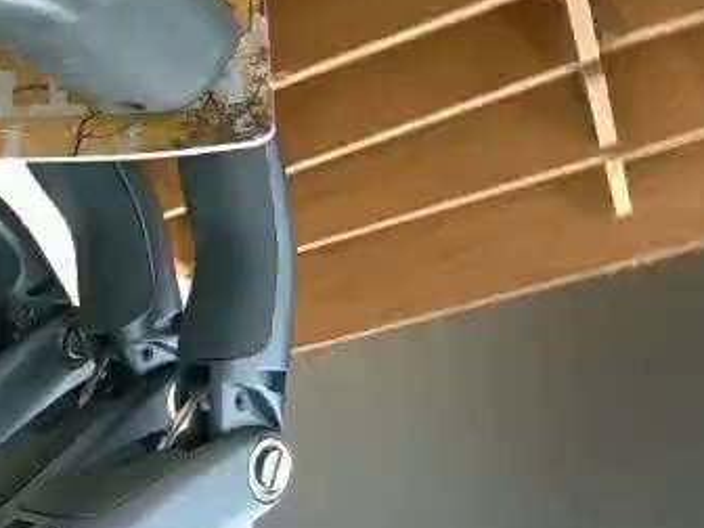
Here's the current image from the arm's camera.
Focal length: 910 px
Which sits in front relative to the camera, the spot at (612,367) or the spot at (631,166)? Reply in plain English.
Looks like the spot at (631,166).
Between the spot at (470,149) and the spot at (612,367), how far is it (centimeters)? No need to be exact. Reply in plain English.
I'd say 13 cm.
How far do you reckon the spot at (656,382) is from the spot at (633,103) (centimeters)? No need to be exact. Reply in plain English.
roughly 14 cm
